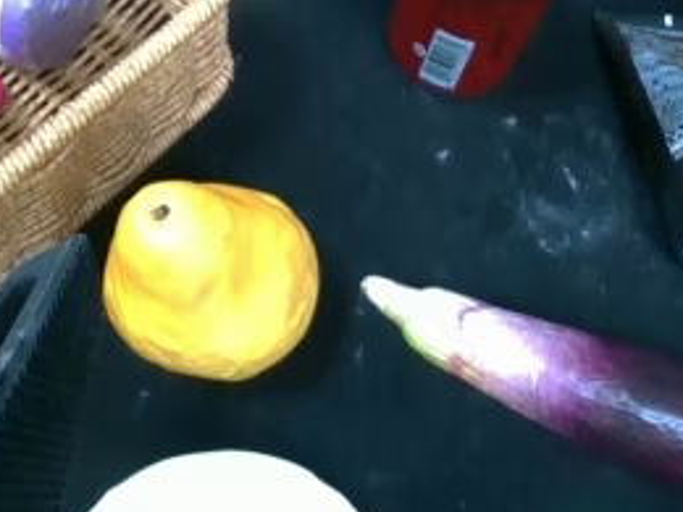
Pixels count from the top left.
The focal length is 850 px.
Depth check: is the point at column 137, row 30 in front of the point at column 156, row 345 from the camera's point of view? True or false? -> False.
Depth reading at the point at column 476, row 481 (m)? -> 0.31
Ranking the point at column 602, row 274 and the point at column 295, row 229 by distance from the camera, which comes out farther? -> point at column 602, row 274
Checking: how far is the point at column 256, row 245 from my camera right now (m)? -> 0.27
